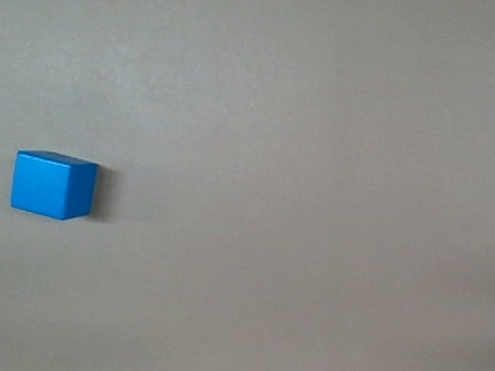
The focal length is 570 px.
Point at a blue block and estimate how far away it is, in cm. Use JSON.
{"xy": [53, 183], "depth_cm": 48.3}
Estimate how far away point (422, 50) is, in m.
0.491
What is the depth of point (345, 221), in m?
0.523
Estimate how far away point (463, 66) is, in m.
0.491
